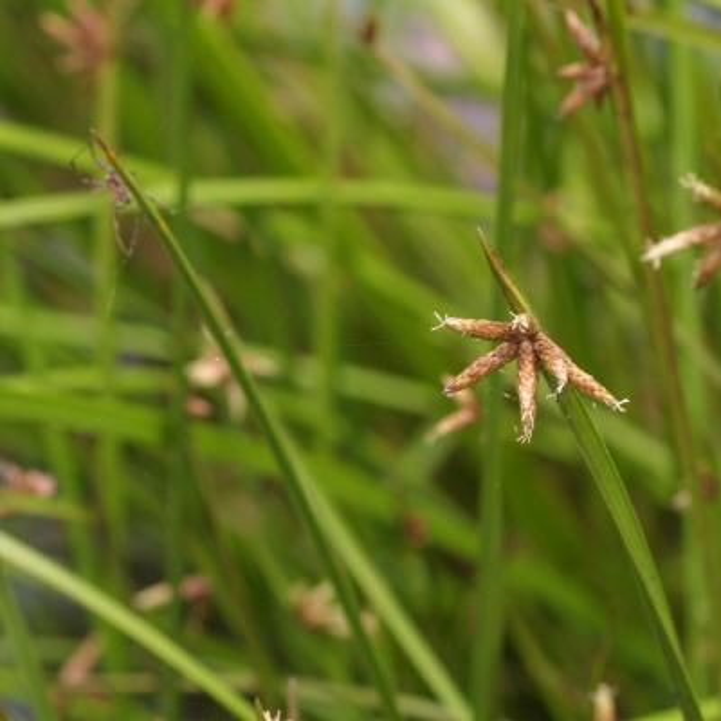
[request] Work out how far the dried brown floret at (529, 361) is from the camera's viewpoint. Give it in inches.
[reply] 9.9 inches
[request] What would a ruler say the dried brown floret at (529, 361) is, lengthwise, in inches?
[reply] 0.9 inches
